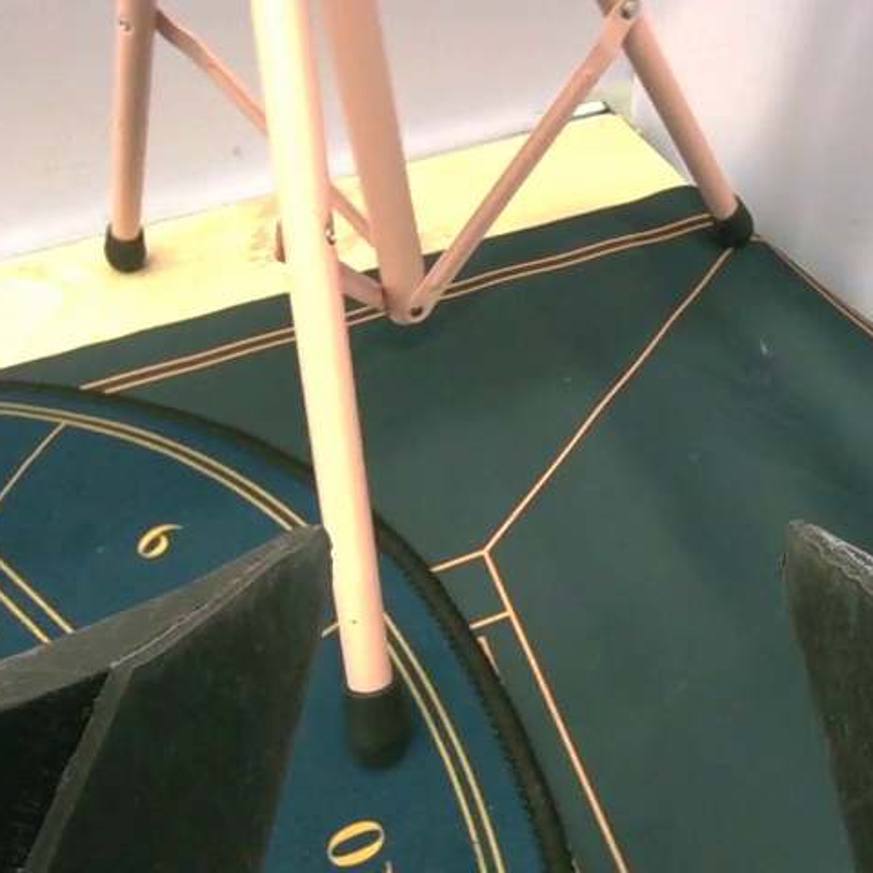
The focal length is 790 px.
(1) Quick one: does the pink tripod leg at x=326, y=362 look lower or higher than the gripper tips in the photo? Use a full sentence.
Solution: In the photo, the pink tripod leg at x=326, y=362 appears higher than the gripper tips.
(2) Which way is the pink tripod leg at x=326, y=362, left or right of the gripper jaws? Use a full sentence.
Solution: The pink tripod leg at x=326, y=362 lies to the gripper's left.
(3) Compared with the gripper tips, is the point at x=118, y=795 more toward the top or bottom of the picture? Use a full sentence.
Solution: The point at x=118, y=795 is closer to the bottom edge than the gripper tips.
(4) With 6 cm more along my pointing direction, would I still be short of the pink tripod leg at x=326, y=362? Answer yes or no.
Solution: yes
